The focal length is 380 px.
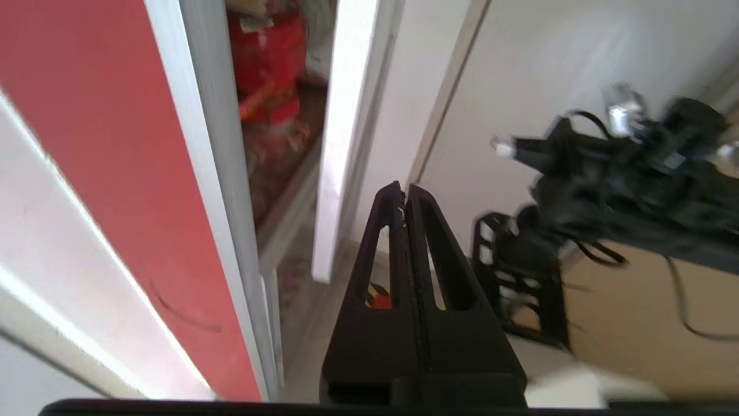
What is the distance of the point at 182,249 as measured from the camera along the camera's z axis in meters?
0.396

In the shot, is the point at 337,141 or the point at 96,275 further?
the point at 96,275

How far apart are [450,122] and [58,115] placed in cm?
82.8

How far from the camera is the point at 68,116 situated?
0.954ft

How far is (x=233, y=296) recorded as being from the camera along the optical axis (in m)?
0.452

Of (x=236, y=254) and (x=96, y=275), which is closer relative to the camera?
(x=236, y=254)

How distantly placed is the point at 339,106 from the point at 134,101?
0.140 metres

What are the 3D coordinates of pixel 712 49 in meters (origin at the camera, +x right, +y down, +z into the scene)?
(0.674, -0.319, 0.737)

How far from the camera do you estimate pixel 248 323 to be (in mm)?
505

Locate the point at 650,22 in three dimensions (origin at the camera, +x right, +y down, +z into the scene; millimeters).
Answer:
(542, -365, 720)

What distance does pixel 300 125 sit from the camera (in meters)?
0.580

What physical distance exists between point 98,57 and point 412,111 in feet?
2.591

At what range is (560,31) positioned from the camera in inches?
29.96

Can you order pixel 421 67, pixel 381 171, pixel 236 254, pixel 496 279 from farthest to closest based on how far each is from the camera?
pixel 381 171 → pixel 421 67 → pixel 496 279 → pixel 236 254

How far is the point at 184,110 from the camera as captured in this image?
0.821 ft

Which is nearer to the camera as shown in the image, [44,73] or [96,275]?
[44,73]

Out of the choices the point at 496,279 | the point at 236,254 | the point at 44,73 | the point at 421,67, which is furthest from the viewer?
the point at 421,67

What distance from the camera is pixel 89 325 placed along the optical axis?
473 mm

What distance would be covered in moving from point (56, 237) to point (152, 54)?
0.285 m

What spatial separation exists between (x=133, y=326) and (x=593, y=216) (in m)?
0.648

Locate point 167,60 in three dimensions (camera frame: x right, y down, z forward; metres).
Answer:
(-0.120, -0.091, 0.224)

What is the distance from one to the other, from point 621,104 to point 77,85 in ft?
1.496

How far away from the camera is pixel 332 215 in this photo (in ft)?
1.171
